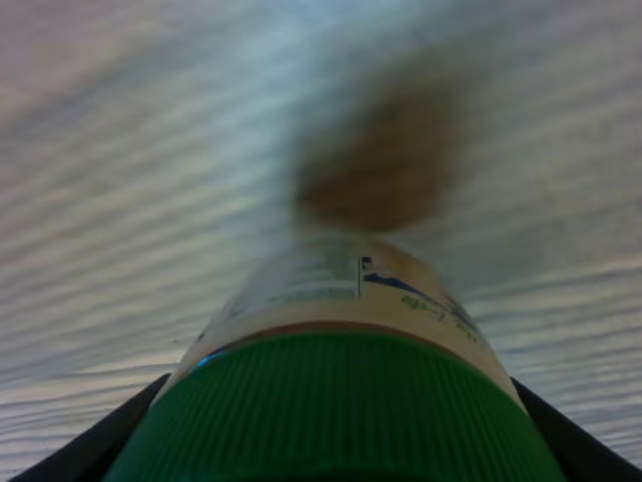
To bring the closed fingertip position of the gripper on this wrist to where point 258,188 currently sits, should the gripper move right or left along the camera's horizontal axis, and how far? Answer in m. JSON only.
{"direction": "left", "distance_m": 0.027}

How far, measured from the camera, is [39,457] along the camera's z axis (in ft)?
0.75

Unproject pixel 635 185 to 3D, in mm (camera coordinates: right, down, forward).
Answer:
(109, -19, 142)

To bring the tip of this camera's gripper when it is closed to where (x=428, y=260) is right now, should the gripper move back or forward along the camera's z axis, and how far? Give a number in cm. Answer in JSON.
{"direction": "forward", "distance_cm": 6.7}

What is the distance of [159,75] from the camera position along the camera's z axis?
149 mm

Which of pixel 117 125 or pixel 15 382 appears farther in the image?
pixel 15 382

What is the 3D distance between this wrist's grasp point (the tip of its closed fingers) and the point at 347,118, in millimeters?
92

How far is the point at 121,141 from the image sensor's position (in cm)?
15.9

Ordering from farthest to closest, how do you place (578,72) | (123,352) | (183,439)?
(123,352) > (578,72) > (183,439)

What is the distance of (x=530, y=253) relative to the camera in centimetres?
15.6

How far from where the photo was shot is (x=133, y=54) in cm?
14.7

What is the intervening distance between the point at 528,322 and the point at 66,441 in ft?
0.74

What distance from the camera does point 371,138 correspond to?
0.485 ft

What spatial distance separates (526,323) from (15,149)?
205 millimetres

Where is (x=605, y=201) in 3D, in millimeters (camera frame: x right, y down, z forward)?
(100, -14, 146)

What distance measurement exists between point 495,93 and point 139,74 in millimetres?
119

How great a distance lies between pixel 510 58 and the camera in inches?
5.24

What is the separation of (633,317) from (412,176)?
0.10 m

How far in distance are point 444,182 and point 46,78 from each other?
0.14m

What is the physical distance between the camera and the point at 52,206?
0.567 feet

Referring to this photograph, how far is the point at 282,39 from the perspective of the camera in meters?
0.14

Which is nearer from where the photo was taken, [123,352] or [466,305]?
[466,305]

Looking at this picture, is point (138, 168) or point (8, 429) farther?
point (8, 429)

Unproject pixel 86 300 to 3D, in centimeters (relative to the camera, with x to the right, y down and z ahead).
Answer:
(-9.9, 2.5, 18.8)

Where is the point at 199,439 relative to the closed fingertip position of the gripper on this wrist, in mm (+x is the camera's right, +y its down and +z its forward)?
(-19, -11, -42)

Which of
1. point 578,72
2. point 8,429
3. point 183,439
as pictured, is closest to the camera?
point 183,439
